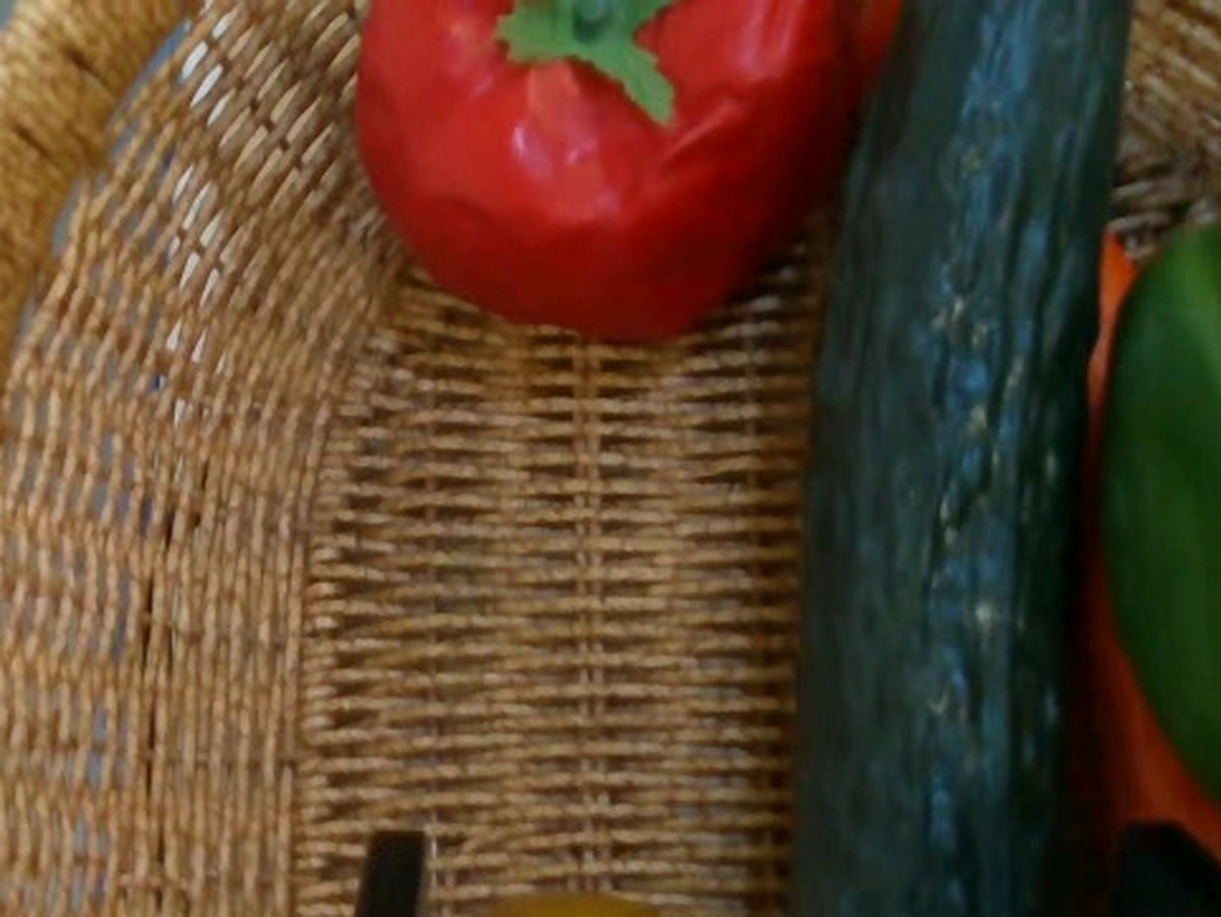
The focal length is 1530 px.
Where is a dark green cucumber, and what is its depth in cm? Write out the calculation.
Position in the image: (933, 632)
Edges: (805, 545), (1073, 562)
Apparent span = √((1073 - 805)² + (562 - 545)²) = 269 px
Physical span ≈ 3.4 cm
Depth = focal length · physical span / apparent span = 1530 · 3.4 / 269 = 19.3 cm
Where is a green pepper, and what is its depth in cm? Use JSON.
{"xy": [1214, 507], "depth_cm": 17.4}
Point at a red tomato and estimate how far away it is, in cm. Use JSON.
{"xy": [578, 153], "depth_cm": 21.9}
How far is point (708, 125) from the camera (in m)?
0.218
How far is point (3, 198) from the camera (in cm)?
24.2
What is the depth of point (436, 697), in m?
0.266
